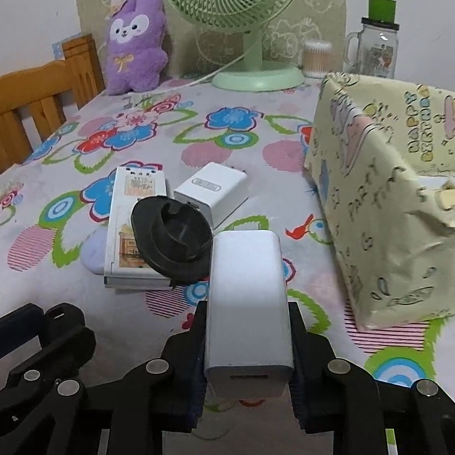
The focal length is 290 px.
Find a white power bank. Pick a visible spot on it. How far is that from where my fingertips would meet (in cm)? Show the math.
Where the fingertips would meet: pixel (249, 317), depth ≈ 12.9 cm
White power bank: pixel (248, 354), depth ≈ 8.3 cm
Ahead = object depth - fingertip depth = 8.3 - 12.9 = -4.6 cm
Right of the fingertips ≈ -0.1 cm
Down from the fingertips ≈ -0.2 cm
Distance = sqrt(ahead^2 + right^2 + down^2) = sqrt((-4.6)^2 + (-0.1)^2 + (-0.2)^2) = 4.6 cm
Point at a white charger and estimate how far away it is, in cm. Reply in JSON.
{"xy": [216, 190], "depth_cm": 21.3}
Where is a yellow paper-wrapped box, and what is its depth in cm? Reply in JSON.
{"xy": [452, 212], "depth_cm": 7.9}
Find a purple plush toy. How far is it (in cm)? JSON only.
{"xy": [136, 61], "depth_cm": 45.9}
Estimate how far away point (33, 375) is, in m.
0.07
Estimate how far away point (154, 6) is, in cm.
43.0
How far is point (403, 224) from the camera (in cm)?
9.7
